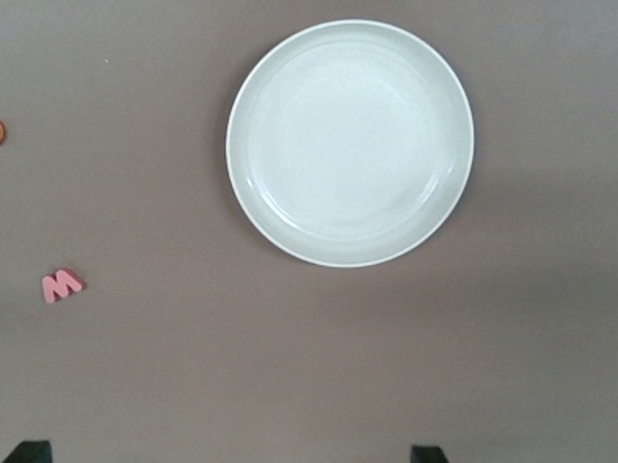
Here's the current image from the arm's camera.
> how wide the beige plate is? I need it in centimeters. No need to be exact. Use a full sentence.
The breadth of the beige plate is about 20 centimetres.
